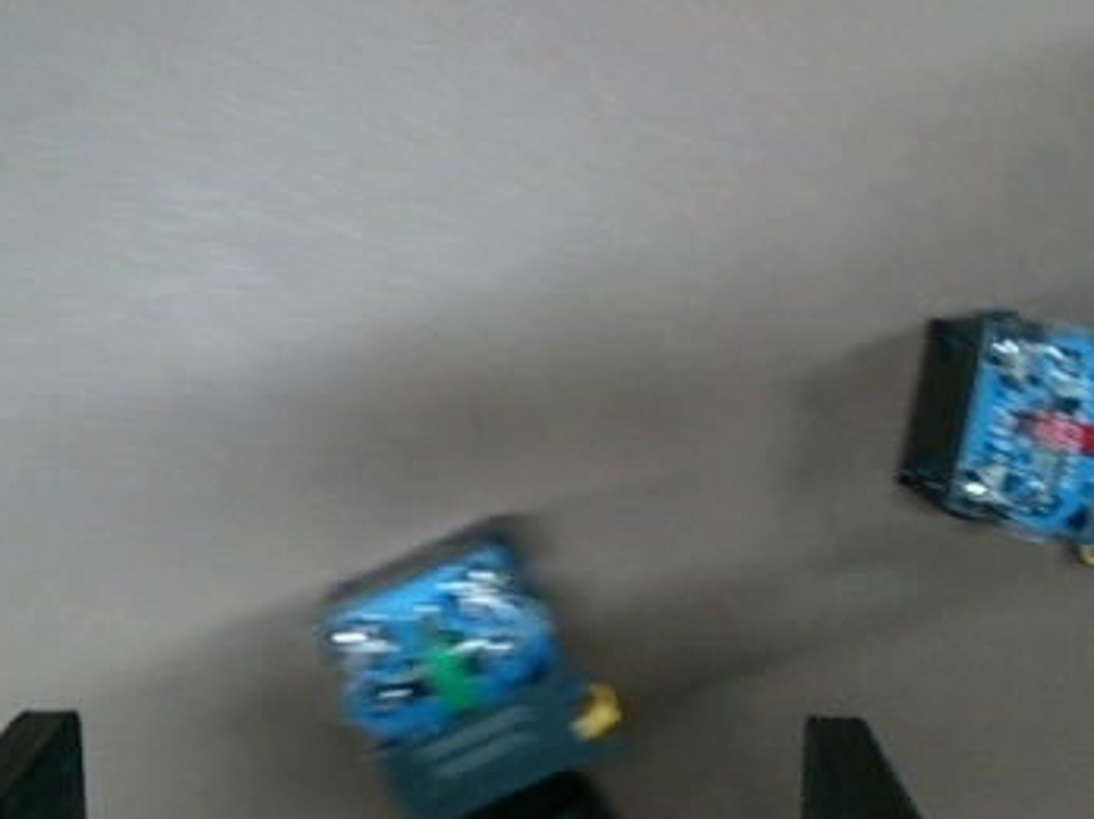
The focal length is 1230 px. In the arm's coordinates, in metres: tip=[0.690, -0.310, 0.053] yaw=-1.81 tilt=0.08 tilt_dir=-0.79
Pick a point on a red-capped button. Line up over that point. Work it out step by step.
Red-capped button: pixel (490, 763)
Where the gripper would land: (451, 658)
Error right in the image ≈ 0.006 m
Error up in the image ≈ -0.017 m
Image right, in the arm's axes = (cos(yaw), sin(yaw)) = (cos(-1.81), sin(-1.81)) = (-0.237, -0.972)
Image up, in the arm's axes = (-sin(yaw), cos(yaw)) = (0.972, -0.237)
Move = error right × image right + error up × image up = 0.006 × (-0.237, -0.972) + (-0.017) × (0.972, -0.237) = (-0.018, -0.002) m
New position = tip + move = (0.690, -0.310) + (-0.018, -0.002) = (0.672, -0.312) m
Distance to move = √((-0.018)² + (-0.002)²) = 0.018 m
Lined up to begin with (within 0.02 m)? 0.018 < 0.02, so yes
